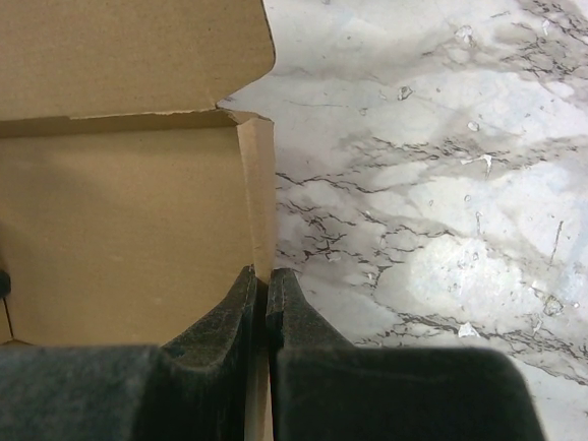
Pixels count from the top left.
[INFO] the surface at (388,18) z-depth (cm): 23
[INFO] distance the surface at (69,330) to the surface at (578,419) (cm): 27
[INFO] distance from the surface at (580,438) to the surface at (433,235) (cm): 12
